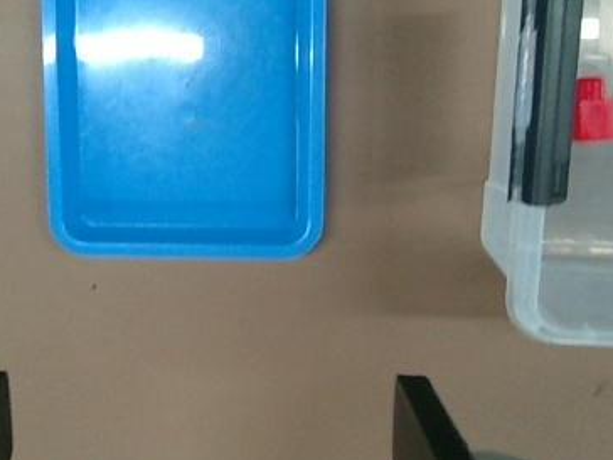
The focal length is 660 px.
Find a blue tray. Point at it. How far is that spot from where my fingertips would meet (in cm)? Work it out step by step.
Where the fingertips would meet: pixel (201, 414), depth ≈ 16.4 cm
Blue tray: pixel (187, 41), depth ≈ 62.8 cm
Ahead = object depth - fingertip depth = 62.8 - 16.4 = 46.4 cm
Right of the fingertips ≈ -4.2 cm
Down from the fingertips ≈ -18.3 cm
Total distance = sqrt(ahead^2 + right^2 + down^2) = sqrt(46.4^2 + (-4.2)^2 + (-18.3)^2) = 50.1 cm
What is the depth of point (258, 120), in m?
0.634
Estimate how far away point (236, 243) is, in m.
0.631
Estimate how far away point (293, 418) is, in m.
0.668
